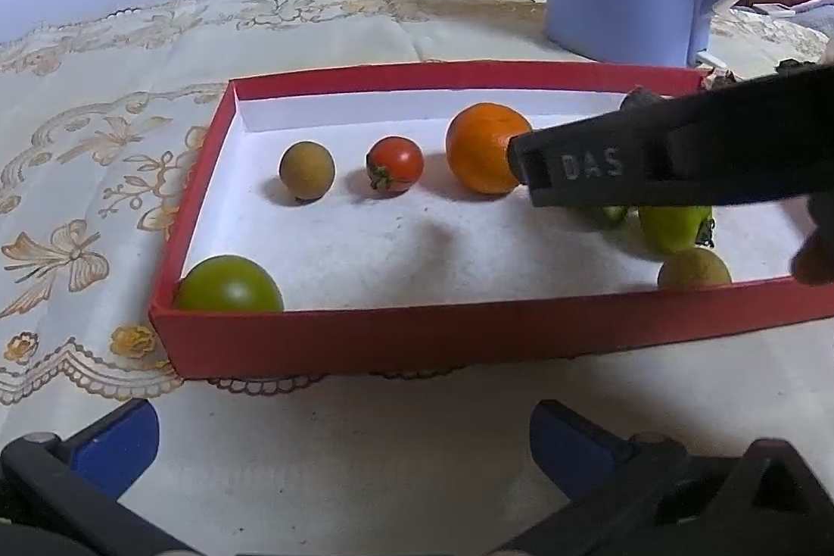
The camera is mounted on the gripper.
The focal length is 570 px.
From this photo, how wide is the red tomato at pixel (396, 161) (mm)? Approx. 27 mm
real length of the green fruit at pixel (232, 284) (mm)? Approx. 32 mm
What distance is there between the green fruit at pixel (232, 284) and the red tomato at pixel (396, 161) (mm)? Approx. 105 mm
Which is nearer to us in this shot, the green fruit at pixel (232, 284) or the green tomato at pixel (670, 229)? The green fruit
